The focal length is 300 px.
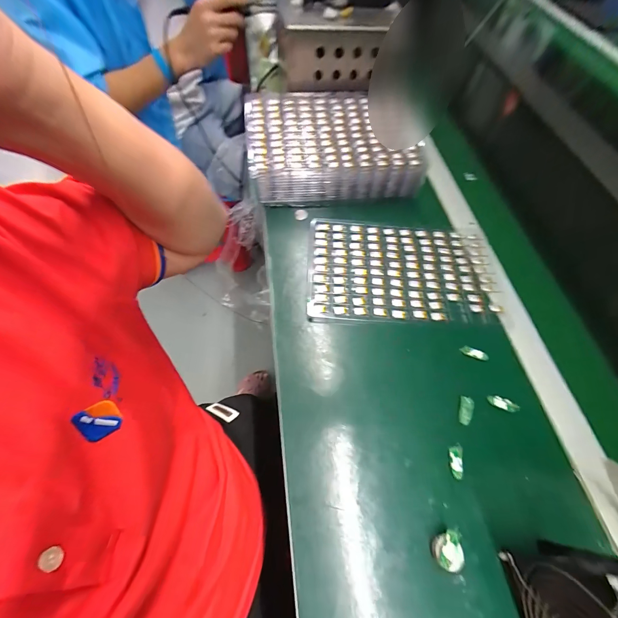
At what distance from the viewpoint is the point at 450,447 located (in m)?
0.316

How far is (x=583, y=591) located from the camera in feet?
0.658

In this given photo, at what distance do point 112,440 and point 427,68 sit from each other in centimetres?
70.7

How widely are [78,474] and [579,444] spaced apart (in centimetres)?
46.6

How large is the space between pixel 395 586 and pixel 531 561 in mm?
112

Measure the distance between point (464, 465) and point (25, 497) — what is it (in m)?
0.353

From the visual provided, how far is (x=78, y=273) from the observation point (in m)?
0.217

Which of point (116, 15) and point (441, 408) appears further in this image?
point (116, 15)

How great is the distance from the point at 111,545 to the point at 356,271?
1.190 ft

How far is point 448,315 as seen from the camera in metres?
0.393

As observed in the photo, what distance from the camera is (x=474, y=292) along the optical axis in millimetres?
415

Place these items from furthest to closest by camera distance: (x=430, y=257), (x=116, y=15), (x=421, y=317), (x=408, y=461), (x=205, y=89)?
(x=205, y=89) → (x=116, y=15) → (x=430, y=257) → (x=421, y=317) → (x=408, y=461)

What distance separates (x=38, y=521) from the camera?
16.9 centimetres

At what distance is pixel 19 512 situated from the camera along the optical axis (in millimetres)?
163

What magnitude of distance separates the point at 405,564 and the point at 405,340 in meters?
0.221

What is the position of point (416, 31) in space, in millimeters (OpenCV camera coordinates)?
(174, -451, 487)

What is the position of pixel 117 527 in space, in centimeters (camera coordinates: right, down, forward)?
(-13.2, 15.1, 20.8)

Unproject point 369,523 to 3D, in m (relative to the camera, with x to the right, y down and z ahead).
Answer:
(0.056, 0.201, 0.281)

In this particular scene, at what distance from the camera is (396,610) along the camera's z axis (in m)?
0.252

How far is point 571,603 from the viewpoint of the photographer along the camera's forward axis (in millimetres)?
210

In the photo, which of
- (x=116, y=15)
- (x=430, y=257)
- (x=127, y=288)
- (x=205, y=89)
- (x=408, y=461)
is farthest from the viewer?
(x=205, y=89)

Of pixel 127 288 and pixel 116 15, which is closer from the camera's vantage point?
pixel 127 288

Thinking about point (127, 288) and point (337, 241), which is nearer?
point (127, 288)
